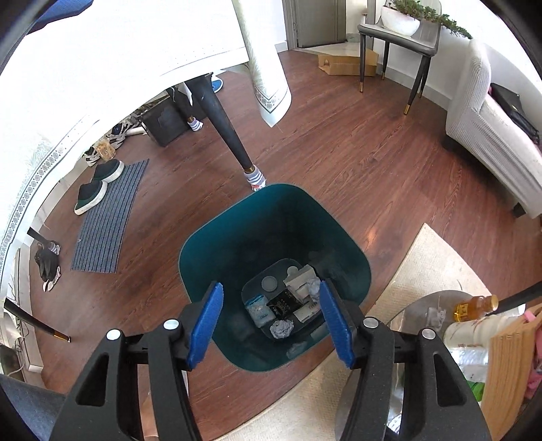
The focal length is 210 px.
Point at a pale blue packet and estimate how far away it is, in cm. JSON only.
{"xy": [259, 310], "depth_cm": 47.6}
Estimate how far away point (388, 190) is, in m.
0.62
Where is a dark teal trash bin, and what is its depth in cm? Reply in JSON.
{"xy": [210, 244], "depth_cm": 33.4}
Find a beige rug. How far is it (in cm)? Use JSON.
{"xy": [423, 271], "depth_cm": 47.6}
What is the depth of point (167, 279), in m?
0.57
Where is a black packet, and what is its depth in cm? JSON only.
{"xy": [283, 303], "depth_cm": 45.1}
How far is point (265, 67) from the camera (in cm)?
27.4
